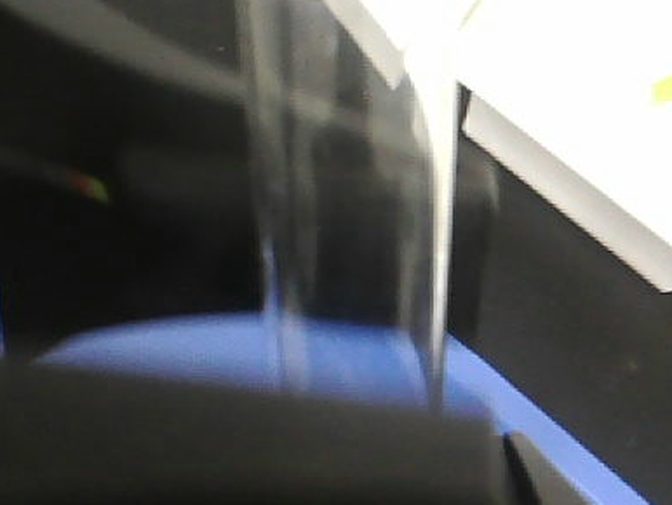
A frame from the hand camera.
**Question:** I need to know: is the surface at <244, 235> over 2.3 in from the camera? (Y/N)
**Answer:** Y

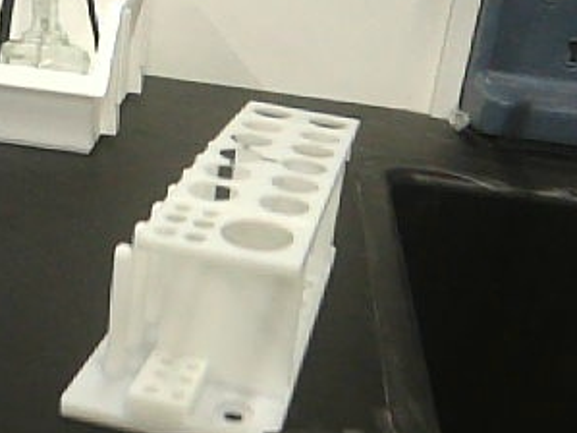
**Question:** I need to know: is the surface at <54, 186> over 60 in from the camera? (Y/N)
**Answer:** N

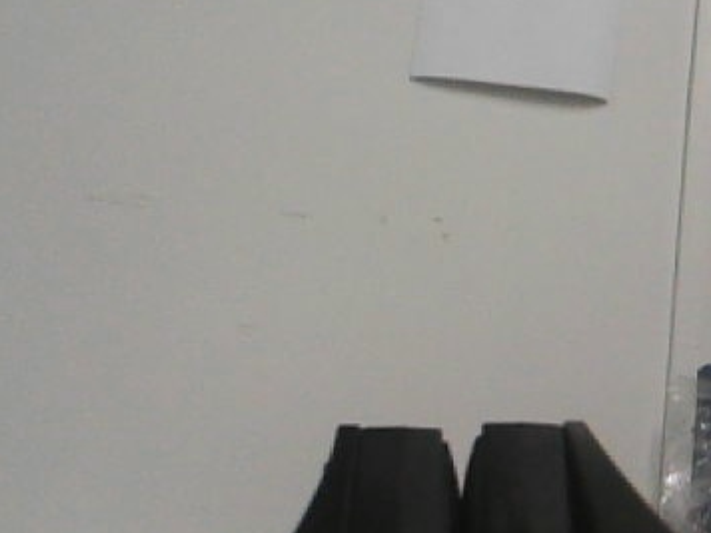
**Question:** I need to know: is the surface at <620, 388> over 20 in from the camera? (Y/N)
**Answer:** Y

